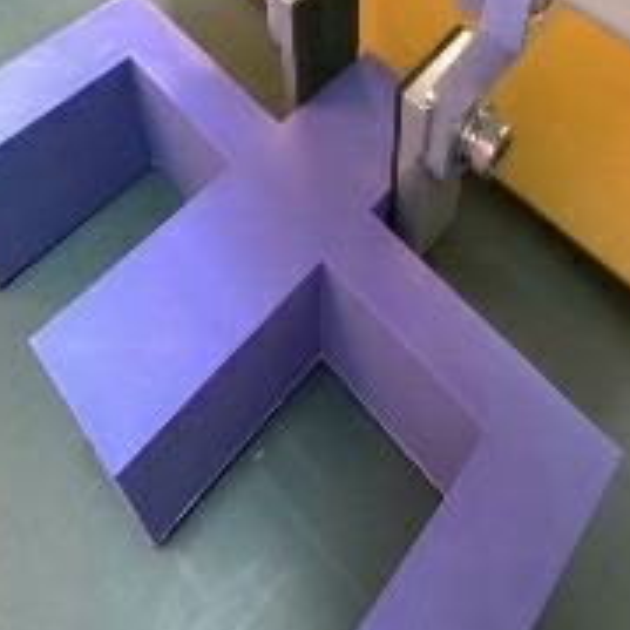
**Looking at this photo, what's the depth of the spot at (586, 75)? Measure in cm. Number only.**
12.8

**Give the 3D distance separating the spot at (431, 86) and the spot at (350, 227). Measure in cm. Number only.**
3.1

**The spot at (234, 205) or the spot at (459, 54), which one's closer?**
spot at (459, 54)

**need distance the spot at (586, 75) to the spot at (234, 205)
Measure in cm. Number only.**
8.8

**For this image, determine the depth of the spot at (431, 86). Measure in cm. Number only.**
11.4

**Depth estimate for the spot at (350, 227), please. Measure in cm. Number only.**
13.1

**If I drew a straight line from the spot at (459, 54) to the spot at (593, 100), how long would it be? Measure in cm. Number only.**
4.2

